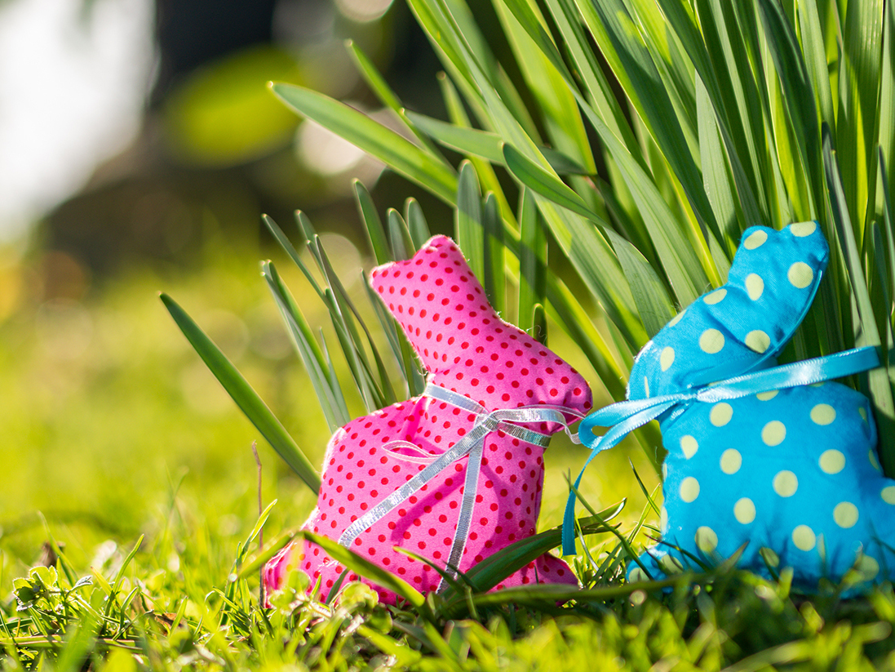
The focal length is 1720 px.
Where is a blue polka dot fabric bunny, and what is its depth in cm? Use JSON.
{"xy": [764, 430], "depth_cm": 61.4}
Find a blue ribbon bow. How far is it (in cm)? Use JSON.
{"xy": [706, 395], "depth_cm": 62.0}
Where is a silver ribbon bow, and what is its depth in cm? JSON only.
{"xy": [461, 453], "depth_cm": 64.7}
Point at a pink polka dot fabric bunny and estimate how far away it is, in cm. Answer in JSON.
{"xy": [445, 442], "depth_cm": 66.3}
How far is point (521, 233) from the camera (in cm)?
72.4
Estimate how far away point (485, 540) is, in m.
0.653
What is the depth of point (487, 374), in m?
0.648
